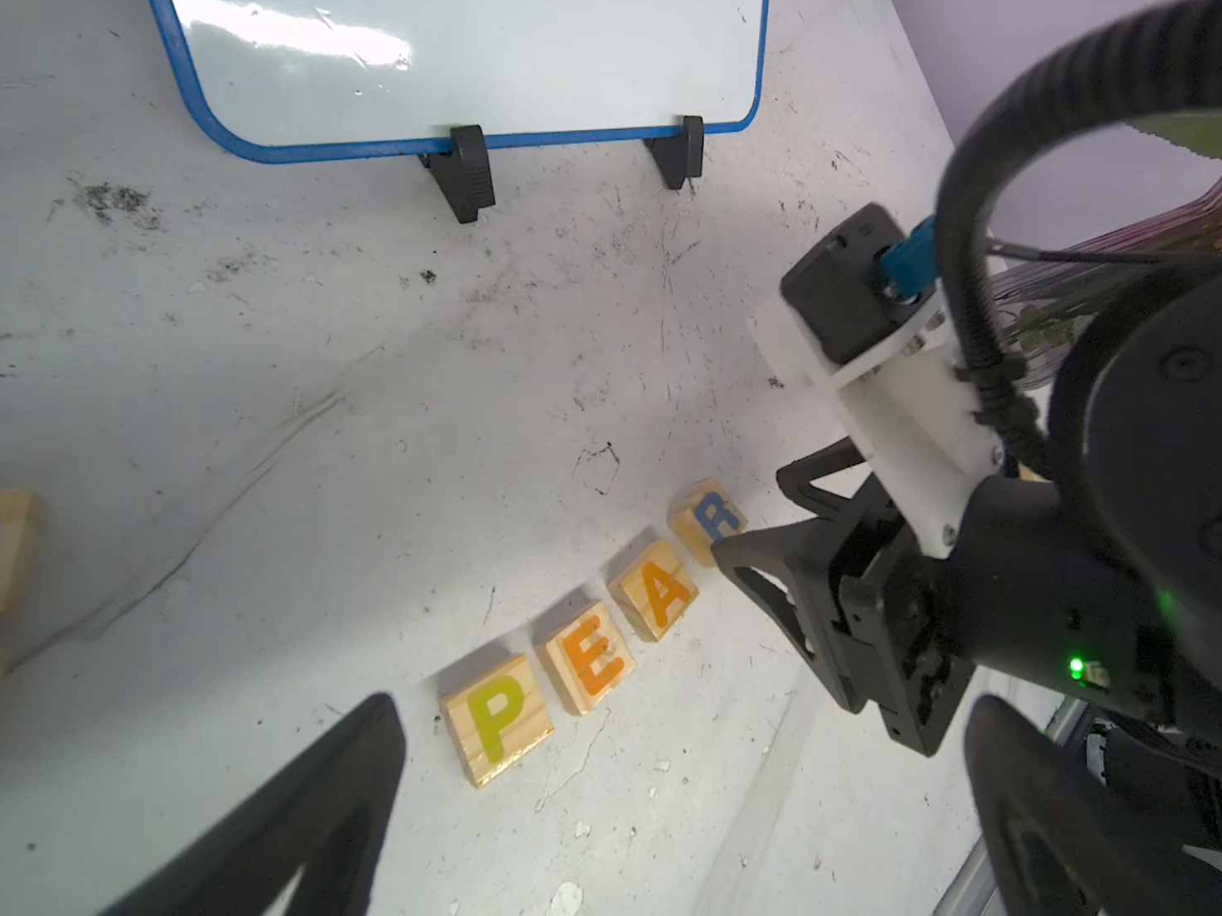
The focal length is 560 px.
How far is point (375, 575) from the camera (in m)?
0.202
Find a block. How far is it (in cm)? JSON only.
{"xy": [496, 713], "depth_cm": 19.7}
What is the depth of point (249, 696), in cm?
17.4
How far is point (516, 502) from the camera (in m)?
0.238
